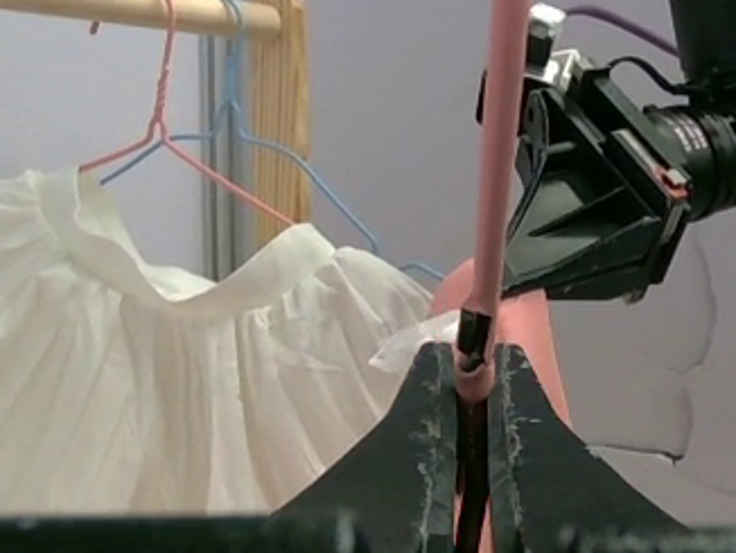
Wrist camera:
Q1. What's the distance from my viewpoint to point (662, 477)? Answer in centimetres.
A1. about 85.7cm

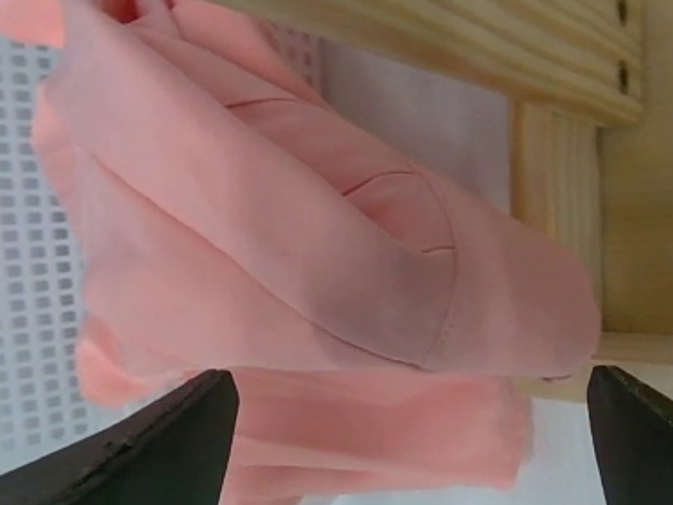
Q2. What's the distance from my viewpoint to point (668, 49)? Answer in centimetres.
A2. about 23.7cm

